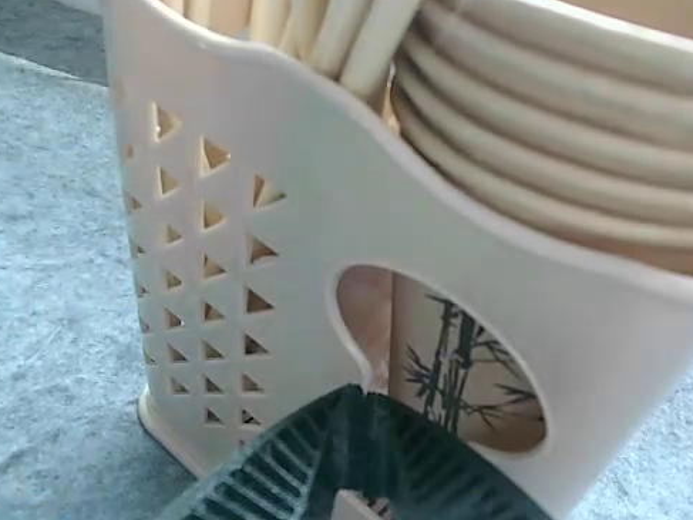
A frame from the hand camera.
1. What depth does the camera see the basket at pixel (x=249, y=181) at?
12.8 cm
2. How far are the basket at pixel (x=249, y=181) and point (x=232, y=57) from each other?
2.4 cm
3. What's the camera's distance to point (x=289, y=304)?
14.0 cm
